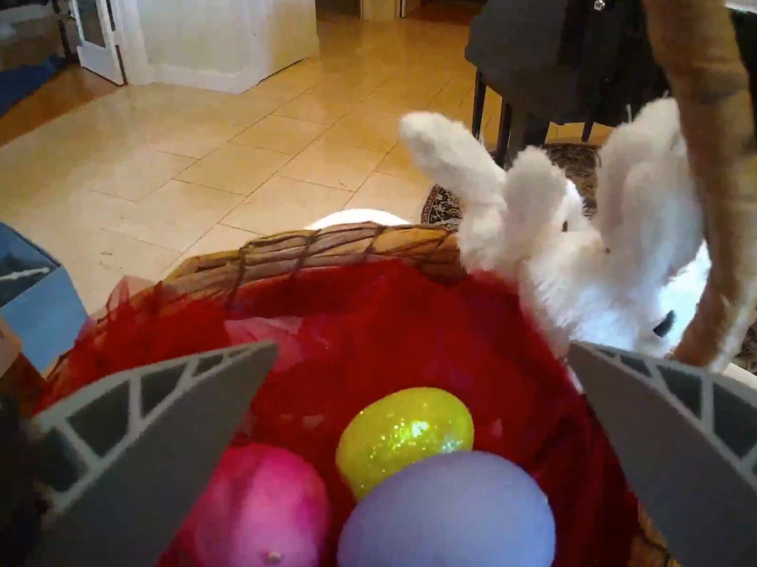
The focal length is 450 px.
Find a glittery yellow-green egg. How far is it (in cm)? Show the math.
Location: (406, 434)
Endpoints: (336, 465), (465, 405)
Apparent size = sqrt((465 - 336)**2 + (465 - 405)**2) = 142 px
True size ~ 4.1 cm
Distance from the camera = focal length * true size / apparent size = 450 * 4.1 / 142 = 13.0 cm
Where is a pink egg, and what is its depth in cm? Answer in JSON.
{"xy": [261, 516], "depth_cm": 10.2}
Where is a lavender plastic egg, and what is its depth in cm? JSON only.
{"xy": [445, 539], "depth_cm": 8.9}
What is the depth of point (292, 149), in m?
2.211
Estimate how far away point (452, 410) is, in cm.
13.2
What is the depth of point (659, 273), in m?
0.106
